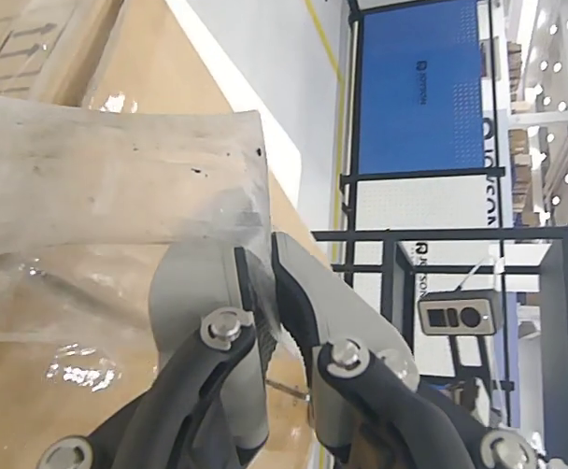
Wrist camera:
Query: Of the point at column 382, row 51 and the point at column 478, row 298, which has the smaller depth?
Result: Should be the point at column 478, row 298.
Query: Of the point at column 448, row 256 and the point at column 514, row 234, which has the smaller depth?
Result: Should be the point at column 514, row 234.
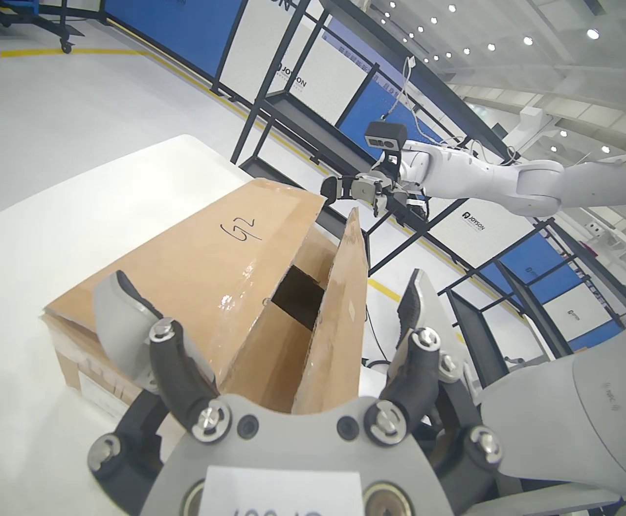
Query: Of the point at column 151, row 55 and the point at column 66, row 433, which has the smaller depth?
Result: Should be the point at column 66, row 433.
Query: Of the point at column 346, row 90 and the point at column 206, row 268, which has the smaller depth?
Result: Should be the point at column 206, row 268.
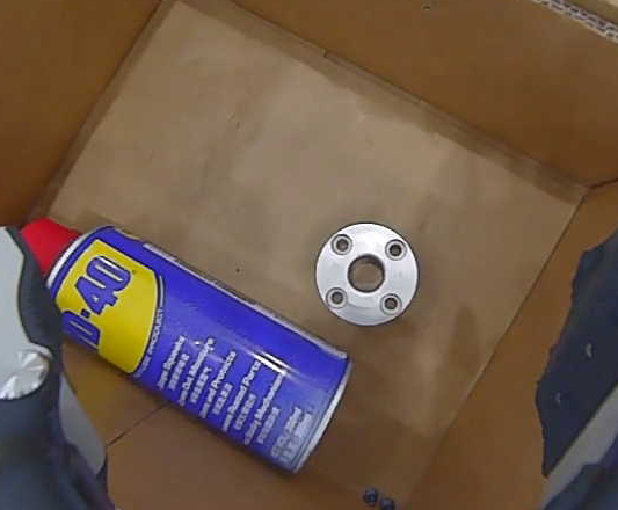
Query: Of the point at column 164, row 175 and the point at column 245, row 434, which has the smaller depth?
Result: Should be the point at column 245, row 434.
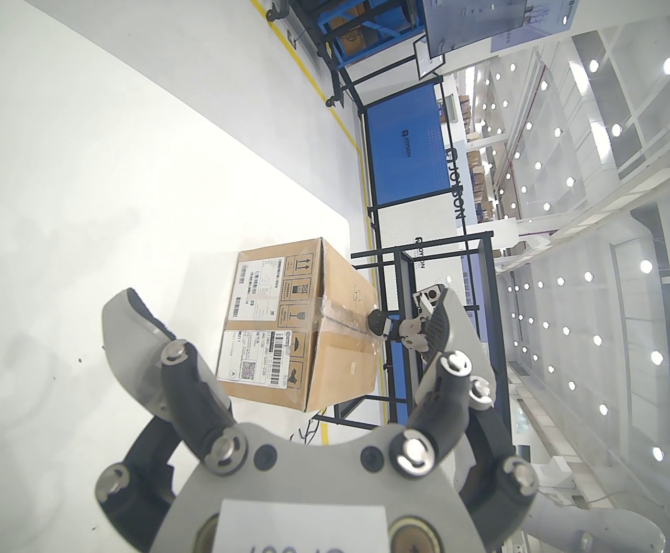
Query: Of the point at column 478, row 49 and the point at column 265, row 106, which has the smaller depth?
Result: Should be the point at column 265, row 106.
